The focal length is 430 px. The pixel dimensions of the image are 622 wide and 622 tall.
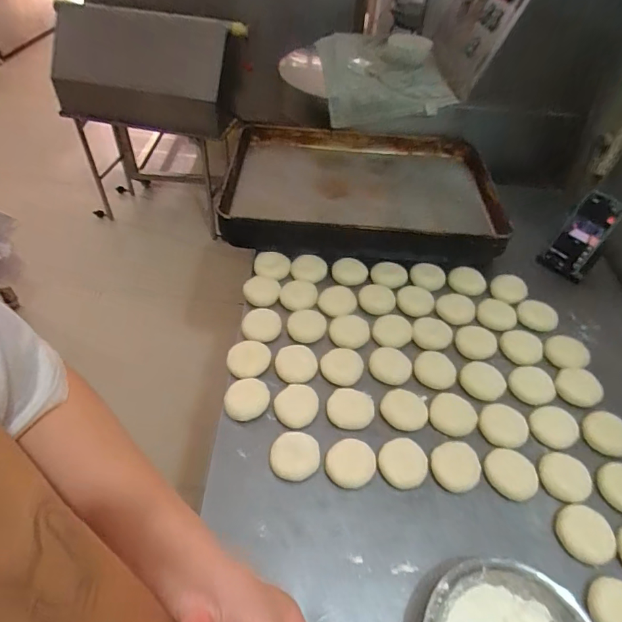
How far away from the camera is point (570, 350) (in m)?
0.752

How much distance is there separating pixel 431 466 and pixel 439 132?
90.6cm

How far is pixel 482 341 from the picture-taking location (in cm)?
76.3

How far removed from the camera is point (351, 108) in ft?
3.536

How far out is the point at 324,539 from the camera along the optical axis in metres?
0.543

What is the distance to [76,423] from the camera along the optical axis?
0.345 meters

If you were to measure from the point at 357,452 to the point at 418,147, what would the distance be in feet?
2.843

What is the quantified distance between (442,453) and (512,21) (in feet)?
3.113

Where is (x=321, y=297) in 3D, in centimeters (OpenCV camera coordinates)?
(2.0, -2.6, 80.2)

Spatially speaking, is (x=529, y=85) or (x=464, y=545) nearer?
(x=464, y=545)

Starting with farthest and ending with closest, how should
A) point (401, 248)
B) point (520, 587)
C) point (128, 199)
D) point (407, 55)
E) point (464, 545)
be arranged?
point (128, 199) → point (407, 55) → point (401, 248) → point (464, 545) → point (520, 587)

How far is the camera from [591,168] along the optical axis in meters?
1.017

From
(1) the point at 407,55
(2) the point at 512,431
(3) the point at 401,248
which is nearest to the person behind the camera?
(2) the point at 512,431

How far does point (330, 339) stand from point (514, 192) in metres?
0.751

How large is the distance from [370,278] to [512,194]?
57.7cm

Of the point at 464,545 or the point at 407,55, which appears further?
the point at 407,55

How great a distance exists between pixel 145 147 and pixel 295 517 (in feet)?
6.801

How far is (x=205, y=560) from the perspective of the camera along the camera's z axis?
0.330 m

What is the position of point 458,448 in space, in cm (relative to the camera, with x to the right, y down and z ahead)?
(21.1, 19.6, 61.3)

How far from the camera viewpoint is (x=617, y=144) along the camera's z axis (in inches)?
37.87

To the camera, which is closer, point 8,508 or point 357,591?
point 8,508

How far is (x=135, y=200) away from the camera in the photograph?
2496mm

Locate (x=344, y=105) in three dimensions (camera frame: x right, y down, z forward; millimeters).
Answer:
(84, -516, 1079)
